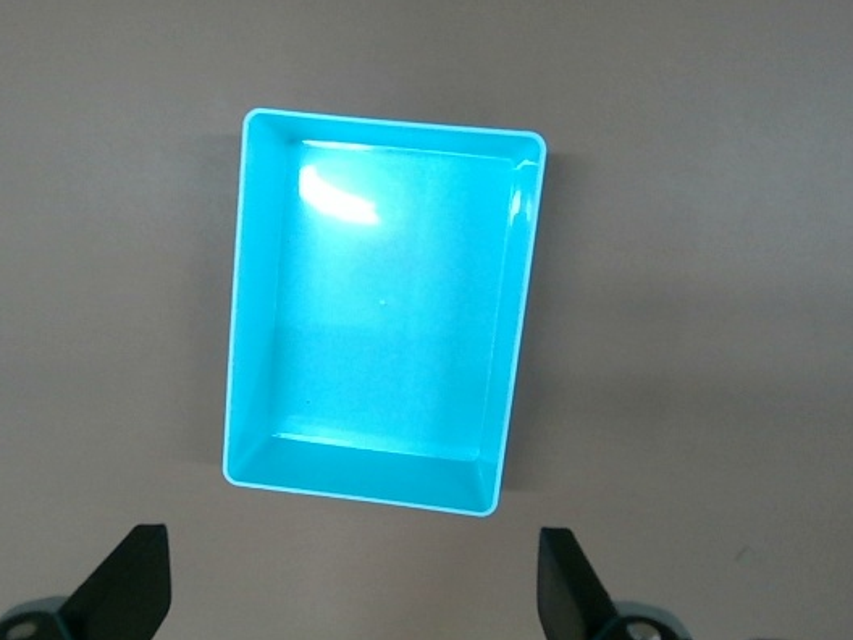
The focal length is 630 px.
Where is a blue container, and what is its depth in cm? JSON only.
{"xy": [385, 231], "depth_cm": 61.0}
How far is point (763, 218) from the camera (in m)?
0.583
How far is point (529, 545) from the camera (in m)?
0.652
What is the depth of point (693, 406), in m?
0.616
